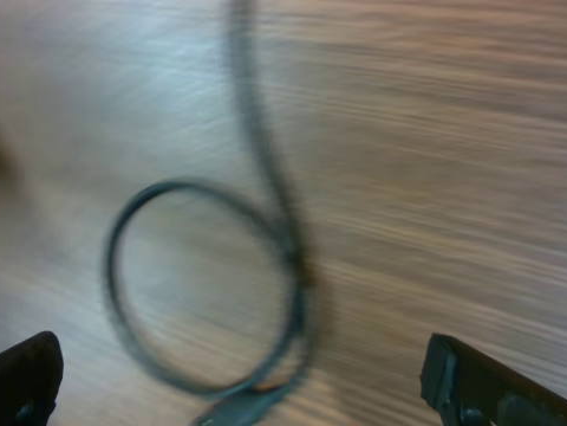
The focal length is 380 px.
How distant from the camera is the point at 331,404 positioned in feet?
0.534

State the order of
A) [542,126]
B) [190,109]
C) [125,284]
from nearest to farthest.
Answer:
1. [542,126]
2. [190,109]
3. [125,284]

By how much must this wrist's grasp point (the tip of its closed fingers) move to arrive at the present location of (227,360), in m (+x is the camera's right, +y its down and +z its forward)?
(-0.017, 0.033, 0.079)

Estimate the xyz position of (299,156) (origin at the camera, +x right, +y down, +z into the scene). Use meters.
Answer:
(0.006, -0.022, 0.150)

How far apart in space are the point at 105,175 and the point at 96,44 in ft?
0.195

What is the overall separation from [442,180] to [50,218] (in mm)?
183

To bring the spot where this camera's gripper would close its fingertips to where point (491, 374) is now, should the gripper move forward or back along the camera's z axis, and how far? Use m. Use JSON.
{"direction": "back", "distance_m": 0.018}

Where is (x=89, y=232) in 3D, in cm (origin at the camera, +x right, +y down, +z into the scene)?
(-9.7, 1.0, 18.3)

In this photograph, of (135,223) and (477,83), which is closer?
(477,83)

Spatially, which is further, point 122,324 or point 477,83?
point 122,324

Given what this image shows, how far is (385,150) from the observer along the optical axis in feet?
0.465

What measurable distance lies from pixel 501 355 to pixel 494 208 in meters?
0.053

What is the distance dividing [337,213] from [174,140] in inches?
2.98

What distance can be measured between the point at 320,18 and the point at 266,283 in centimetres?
10.5

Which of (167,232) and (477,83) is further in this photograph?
(167,232)

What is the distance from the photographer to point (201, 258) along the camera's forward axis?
0.551 ft

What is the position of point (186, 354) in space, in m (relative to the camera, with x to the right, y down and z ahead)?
(-0.047, 0.067, 0.179)

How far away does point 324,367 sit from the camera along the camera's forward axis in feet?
0.529

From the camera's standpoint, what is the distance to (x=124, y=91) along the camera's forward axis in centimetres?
16.5

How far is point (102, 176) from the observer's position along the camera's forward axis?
17.5 centimetres

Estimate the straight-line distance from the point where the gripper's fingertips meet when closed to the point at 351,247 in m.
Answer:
0.069

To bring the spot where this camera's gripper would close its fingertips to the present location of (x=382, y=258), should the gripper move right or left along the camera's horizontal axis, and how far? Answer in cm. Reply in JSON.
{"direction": "right", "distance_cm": 4.6}

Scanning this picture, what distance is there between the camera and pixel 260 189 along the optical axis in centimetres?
15.6

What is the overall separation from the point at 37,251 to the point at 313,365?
0.154 meters

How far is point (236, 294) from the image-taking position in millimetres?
166

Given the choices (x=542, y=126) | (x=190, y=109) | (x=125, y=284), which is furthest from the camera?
(x=125, y=284)

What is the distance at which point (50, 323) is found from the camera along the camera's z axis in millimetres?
200
